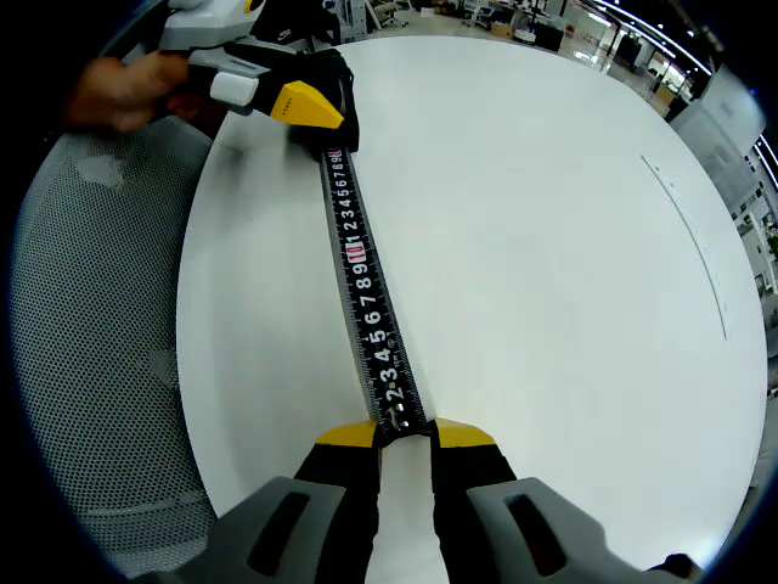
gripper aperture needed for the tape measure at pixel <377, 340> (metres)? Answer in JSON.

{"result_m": 0.024}

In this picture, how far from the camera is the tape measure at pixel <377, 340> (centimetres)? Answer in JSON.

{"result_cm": 12.8}

